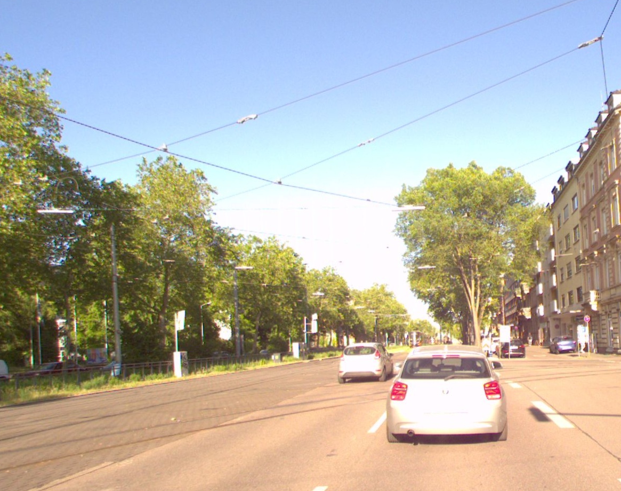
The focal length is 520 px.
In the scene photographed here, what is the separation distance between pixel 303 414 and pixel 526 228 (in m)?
36.7

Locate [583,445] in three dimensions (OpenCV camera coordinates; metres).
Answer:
(3.65, 2.63, 6.07)

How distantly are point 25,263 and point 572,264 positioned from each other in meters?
41.9

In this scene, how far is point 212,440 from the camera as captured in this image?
27.7ft

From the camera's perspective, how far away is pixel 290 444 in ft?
25.0

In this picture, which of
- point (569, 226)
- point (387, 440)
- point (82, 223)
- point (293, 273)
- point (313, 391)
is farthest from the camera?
point (293, 273)

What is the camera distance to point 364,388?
51.7 ft

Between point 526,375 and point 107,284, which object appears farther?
point 107,284

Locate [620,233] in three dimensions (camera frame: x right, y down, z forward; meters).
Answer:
(19.99, -1.19, 30.44)

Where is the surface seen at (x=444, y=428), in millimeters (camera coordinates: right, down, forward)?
(1678, 2275, 6182)

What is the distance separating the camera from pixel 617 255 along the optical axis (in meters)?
31.2

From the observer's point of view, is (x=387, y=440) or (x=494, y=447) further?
(x=387, y=440)

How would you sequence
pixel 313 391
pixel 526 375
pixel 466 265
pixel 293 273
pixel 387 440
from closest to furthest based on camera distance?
pixel 387 440, pixel 313 391, pixel 526 375, pixel 466 265, pixel 293 273

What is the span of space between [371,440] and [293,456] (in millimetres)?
1288

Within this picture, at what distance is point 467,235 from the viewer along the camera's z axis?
4353cm

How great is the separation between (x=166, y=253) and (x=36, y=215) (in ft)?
51.5

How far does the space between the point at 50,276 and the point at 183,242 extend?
14.6 m

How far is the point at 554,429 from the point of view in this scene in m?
7.25

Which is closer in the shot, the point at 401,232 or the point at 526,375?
the point at 526,375

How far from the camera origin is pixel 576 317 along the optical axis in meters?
40.0

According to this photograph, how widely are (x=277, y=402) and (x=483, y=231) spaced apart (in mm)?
33168

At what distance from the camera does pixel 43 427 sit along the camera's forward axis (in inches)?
466

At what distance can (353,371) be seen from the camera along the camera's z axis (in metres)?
17.6
